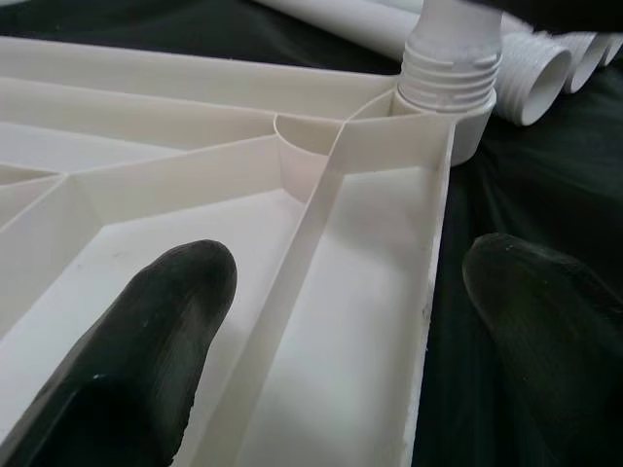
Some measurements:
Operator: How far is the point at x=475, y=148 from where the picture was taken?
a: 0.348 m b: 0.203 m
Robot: b: 0.203 m
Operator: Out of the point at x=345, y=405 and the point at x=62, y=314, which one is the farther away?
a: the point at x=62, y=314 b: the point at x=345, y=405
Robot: a: the point at x=62, y=314
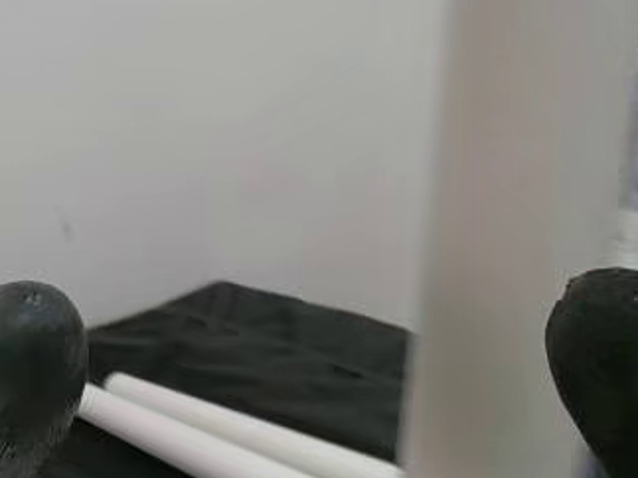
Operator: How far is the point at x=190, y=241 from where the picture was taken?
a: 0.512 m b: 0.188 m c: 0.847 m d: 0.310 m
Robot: c: 0.847 m
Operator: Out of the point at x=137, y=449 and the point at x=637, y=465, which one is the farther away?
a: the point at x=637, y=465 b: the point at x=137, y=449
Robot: b: the point at x=137, y=449
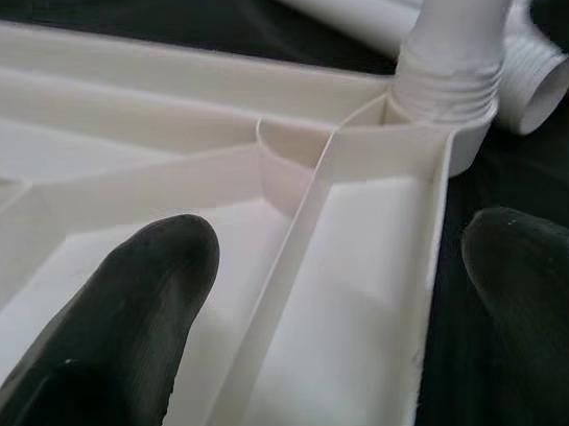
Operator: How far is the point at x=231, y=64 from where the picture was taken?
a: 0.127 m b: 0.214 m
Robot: b: 0.214 m
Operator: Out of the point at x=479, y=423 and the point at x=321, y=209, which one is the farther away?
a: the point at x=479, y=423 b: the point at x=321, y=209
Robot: b: the point at x=321, y=209
